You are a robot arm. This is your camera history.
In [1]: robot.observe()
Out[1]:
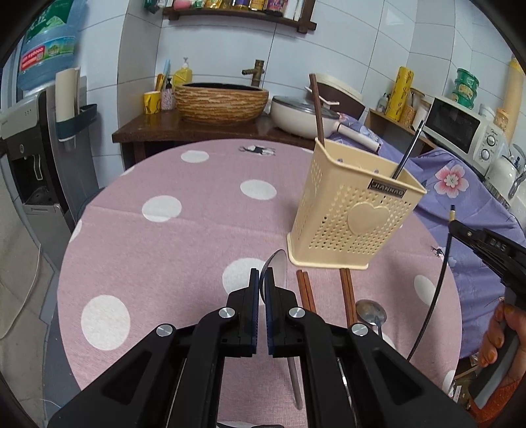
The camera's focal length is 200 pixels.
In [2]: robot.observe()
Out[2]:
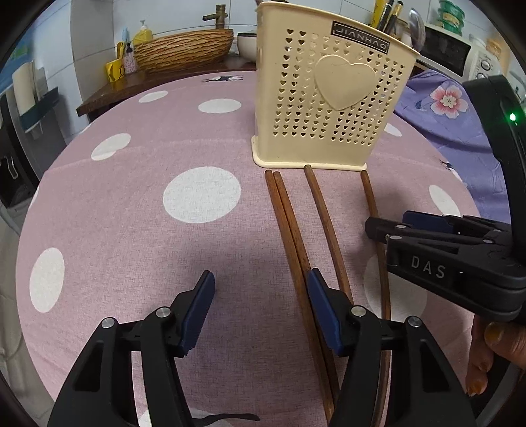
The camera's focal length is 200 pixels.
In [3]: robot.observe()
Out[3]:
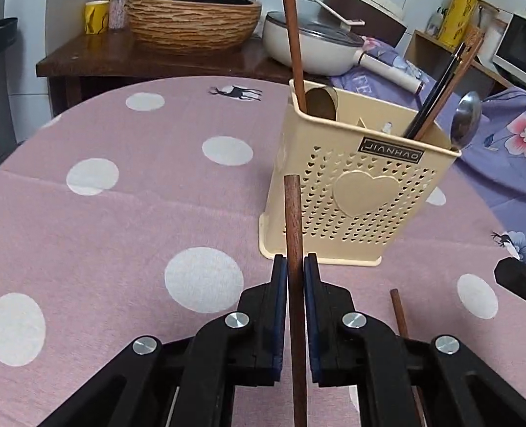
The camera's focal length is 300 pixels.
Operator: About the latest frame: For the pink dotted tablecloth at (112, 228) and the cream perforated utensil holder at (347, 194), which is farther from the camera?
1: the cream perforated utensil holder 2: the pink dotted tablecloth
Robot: 2
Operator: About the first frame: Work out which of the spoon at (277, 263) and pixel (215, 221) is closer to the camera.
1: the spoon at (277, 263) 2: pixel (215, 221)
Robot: 1
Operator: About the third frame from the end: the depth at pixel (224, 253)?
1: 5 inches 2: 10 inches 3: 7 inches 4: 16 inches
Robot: 2
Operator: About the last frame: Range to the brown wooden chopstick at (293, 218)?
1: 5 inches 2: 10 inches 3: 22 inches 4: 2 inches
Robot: 1
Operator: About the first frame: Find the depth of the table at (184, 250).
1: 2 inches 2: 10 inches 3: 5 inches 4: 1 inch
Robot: 2
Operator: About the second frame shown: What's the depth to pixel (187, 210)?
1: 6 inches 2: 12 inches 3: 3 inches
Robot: 1
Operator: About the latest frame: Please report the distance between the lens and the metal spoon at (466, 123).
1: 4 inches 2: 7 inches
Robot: 2
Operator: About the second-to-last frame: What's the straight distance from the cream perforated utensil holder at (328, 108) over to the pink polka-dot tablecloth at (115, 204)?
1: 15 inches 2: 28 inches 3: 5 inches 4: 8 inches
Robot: 4
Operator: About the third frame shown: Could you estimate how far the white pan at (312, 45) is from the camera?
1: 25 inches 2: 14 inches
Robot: 1
